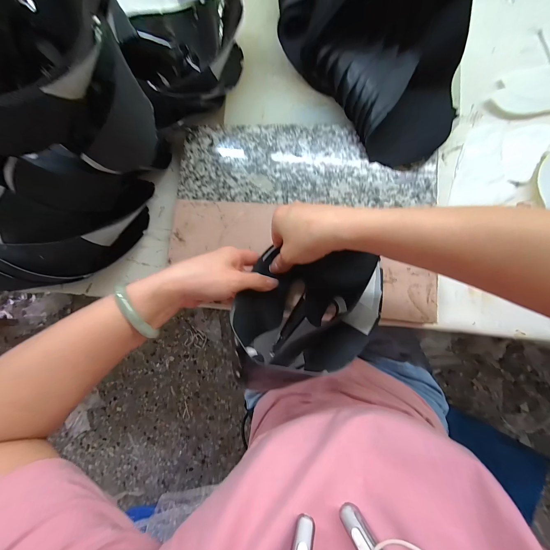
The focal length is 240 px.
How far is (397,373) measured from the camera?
1.311 ft

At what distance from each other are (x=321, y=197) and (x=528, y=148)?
296mm

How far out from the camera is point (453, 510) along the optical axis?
0.552 feet

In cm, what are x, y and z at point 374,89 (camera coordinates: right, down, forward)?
(12.8, -23.8, 31.2)

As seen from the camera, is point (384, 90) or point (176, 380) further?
point (176, 380)

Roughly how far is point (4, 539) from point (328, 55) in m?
0.54

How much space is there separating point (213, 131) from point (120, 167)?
0.15m

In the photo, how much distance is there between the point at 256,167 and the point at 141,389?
1171mm

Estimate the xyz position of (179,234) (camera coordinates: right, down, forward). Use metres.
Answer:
(-0.146, -0.062, 0.369)

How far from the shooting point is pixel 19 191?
0.31m

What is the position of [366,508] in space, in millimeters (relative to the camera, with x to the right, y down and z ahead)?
(70, 180, 187)

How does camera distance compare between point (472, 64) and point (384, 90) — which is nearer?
point (384, 90)

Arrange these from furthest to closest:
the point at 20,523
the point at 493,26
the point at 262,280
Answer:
the point at 493,26
the point at 262,280
the point at 20,523

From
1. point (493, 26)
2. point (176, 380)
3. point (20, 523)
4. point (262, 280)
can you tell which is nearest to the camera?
point (20, 523)

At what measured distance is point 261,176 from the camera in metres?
0.37

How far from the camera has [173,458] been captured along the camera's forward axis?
41.91 inches

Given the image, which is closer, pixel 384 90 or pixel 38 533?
pixel 38 533

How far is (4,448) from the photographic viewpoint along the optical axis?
0.609 ft

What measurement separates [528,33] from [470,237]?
43.4cm

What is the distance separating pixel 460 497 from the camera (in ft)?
0.56

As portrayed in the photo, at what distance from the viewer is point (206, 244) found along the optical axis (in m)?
0.36

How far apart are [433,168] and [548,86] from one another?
0.675 feet

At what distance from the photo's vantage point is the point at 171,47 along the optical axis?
1.193ft
